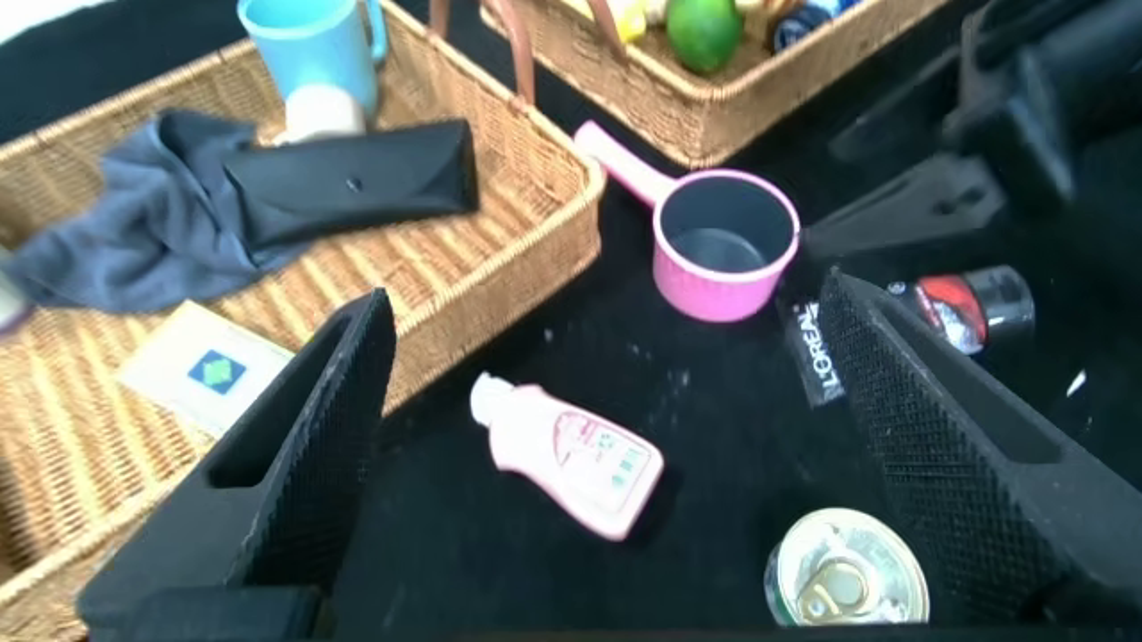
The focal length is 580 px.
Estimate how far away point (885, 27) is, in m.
0.497
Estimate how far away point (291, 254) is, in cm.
40.3
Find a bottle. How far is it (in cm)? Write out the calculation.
Pixel: (571, 453)
Edge pixels: (469, 400), (647, 502)
Apparent span = √((647 - 469)² + (502 - 400)²) = 205 px
True span ≈ 11.4 cm
Distance = focal length × true span / apparent span = 580 × 11.4 / 205 = 32.3 cm
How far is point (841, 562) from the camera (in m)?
0.267
